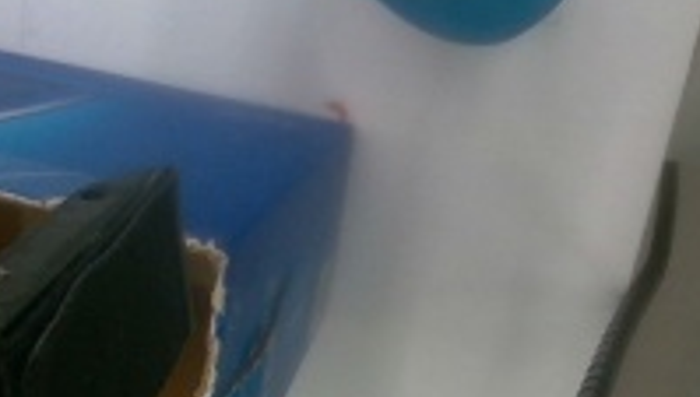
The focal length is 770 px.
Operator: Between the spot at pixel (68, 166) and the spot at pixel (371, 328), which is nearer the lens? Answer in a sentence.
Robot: For the spot at pixel (371, 328) versus the spot at pixel (68, 166), closer to the camera is the spot at pixel (68, 166).
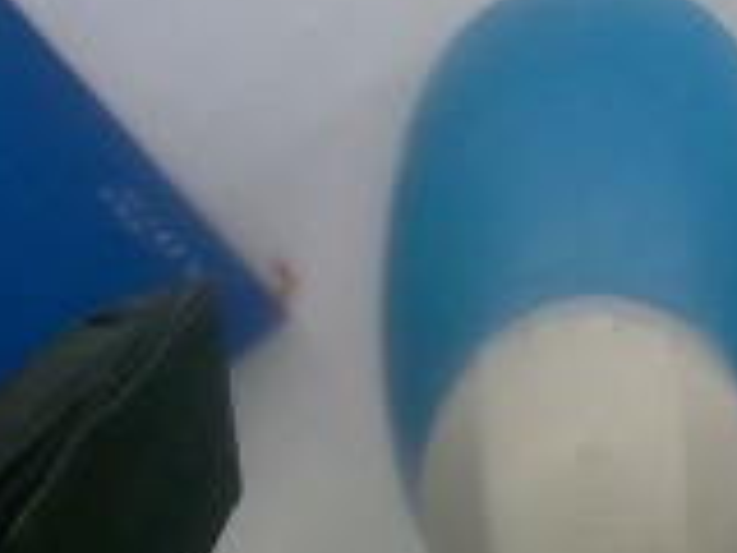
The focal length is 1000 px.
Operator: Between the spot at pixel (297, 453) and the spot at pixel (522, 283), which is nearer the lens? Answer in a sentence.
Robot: For the spot at pixel (522, 283) versus the spot at pixel (297, 453), closer to the camera is the spot at pixel (522, 283).
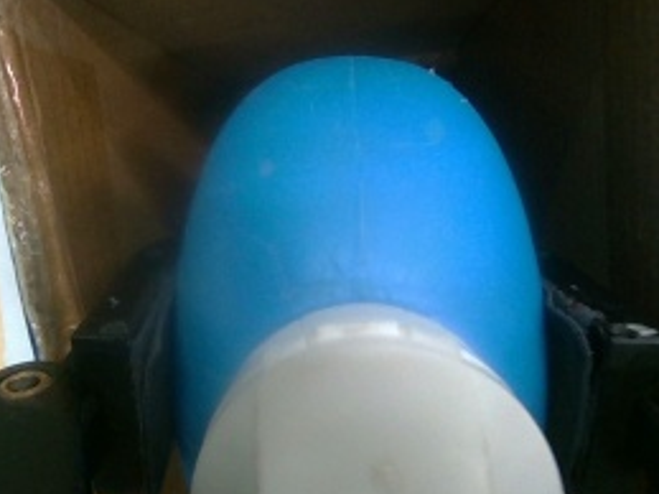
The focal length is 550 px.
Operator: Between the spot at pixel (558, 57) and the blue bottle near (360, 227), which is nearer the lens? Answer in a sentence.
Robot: For the blue bottle near (360, 227) versus the spot at pixel (558, 57), closer to the camera is the blue bottle near (360, 227).
